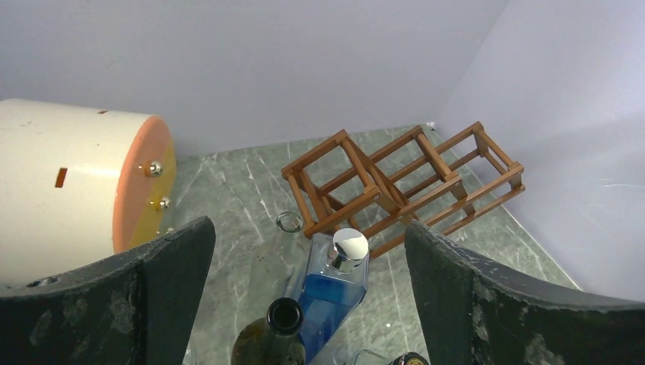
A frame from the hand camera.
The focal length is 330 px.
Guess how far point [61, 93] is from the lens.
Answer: 52.2 cm.
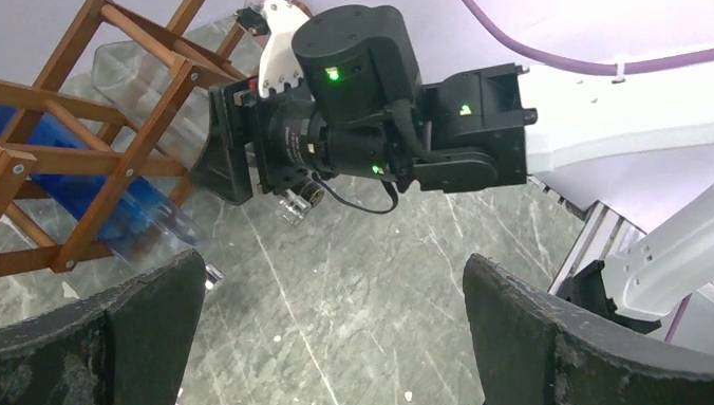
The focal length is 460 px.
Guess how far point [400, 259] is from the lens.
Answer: 61.0 cm.
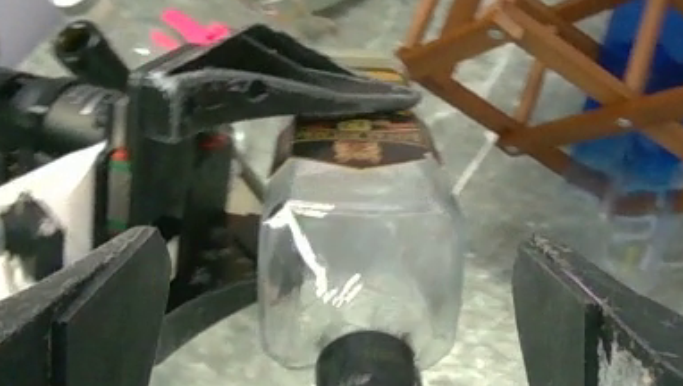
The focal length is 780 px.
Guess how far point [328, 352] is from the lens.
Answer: 21.8 cm.
